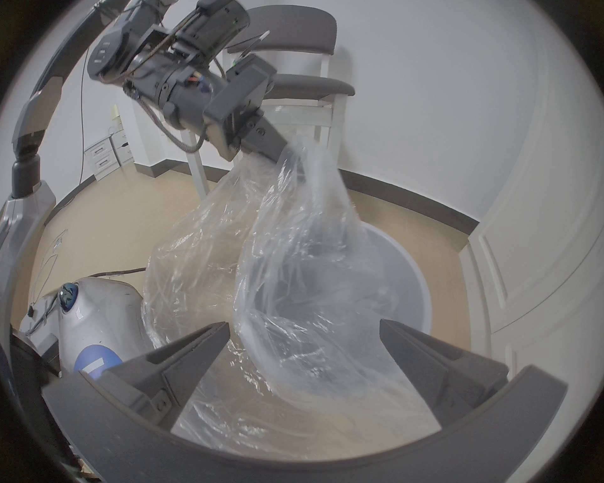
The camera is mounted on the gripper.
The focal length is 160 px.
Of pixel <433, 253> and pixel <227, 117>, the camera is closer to pixel <227, 117>.
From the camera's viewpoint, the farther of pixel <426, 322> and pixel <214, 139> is pixel <426, 322>.
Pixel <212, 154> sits 71.1 cm from the camera.
